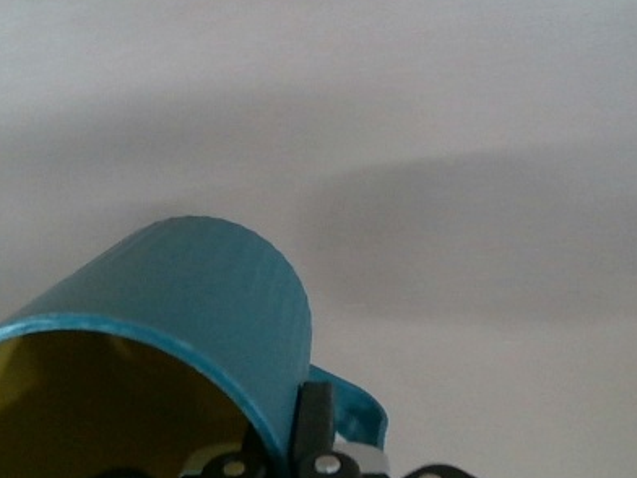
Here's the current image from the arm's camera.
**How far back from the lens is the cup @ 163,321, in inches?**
About 5.0 inches.

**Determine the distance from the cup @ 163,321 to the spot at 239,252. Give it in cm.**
It comes to 6.2 centimetres.

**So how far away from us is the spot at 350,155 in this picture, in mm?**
Roughly 290 millimetres.

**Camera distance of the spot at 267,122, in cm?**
Its depth is about 28.9 centimetres.

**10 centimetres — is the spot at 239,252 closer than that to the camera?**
No.

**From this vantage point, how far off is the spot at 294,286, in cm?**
Looks like 20.6 centimetres.

